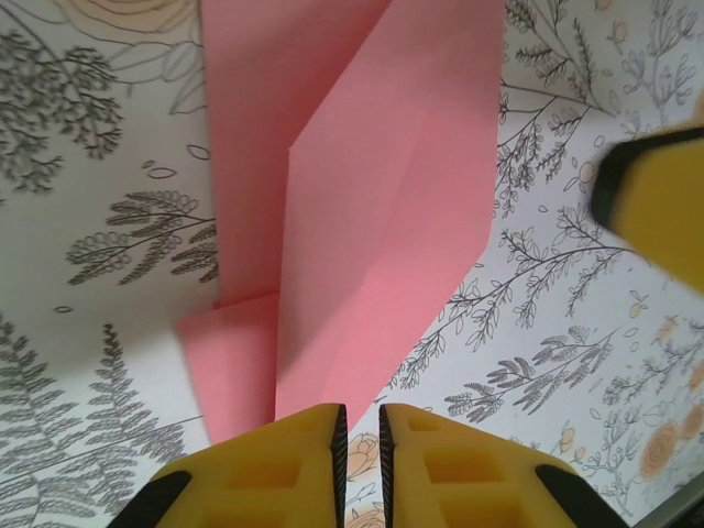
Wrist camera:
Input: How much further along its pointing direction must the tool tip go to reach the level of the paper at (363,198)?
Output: Looks like 57mm.
